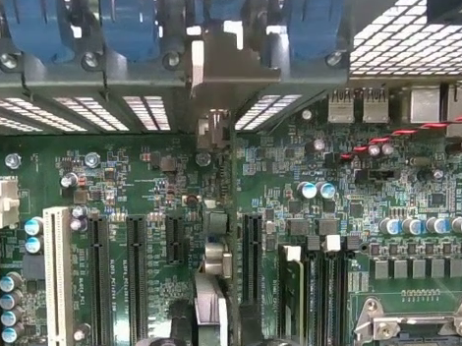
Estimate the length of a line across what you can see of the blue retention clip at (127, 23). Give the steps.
Physical span ≈ 1.2 cm
Edges: (102, 24), (156, 22)
Span in the image = sqrt((156 - 102)^2 + (24 - 22)^2) = 54 px
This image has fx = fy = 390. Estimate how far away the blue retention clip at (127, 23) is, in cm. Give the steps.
Depth = focal length * physical span / span in the image = 390 * 1.2 / 54 = 8.7 cm
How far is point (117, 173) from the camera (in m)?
0.205
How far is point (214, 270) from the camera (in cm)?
14.6
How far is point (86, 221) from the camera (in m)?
0.203
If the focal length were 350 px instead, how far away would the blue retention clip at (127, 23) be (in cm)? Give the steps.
Depth = focal length * physical span / span in the image = 350 * 1.2 / 54 = 7.8 cm
